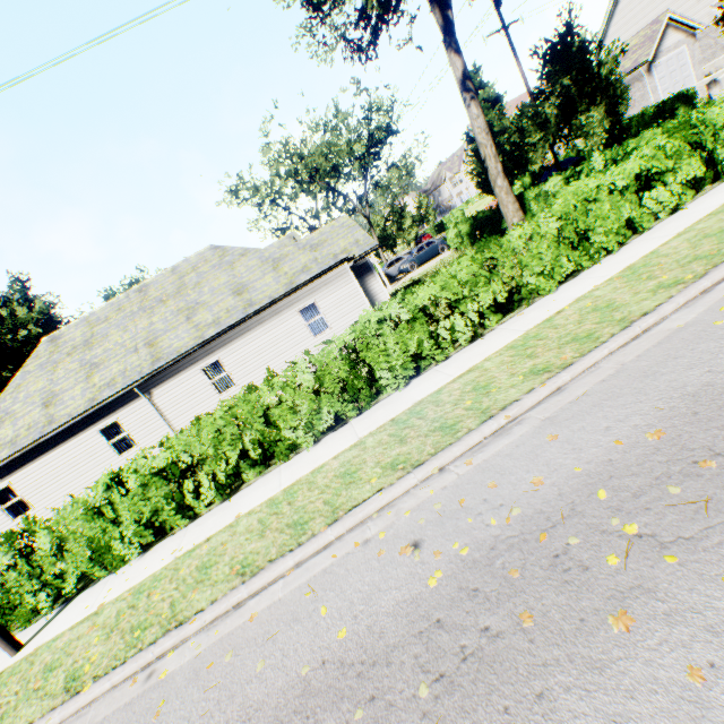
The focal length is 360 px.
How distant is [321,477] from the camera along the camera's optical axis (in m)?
6.37

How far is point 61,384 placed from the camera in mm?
16594

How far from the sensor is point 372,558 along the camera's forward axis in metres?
4.21

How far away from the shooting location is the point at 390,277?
1331 inches

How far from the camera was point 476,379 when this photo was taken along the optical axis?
21.6ft

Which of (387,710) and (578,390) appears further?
(578,390)

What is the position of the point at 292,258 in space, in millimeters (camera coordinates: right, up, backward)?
(-3333, 4959, -17344)

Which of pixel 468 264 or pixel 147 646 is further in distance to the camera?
pixel 468 264

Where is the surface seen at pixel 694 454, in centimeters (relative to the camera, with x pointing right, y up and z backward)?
(300, -83, -327)

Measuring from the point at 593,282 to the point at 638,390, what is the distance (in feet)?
14.2

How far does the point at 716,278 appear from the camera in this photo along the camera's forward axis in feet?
18.0

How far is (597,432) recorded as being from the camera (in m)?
4.10

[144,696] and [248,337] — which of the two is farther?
[248,337]

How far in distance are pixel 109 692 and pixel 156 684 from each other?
92cm

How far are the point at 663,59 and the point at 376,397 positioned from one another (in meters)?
38.6

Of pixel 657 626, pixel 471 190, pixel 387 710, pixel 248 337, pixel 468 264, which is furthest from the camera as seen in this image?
pixel 471 190

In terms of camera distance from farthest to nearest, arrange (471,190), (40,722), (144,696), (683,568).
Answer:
(471,190) > (40,722) > (144,696) > (683,568)

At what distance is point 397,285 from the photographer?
2789cm

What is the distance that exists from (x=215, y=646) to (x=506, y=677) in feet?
11.4

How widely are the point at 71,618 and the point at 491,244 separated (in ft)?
36.7

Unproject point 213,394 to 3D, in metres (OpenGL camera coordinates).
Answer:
(-6.72, -1.46, -16.36)

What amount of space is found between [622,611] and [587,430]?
2102 mm

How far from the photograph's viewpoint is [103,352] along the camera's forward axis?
17109 millimetres
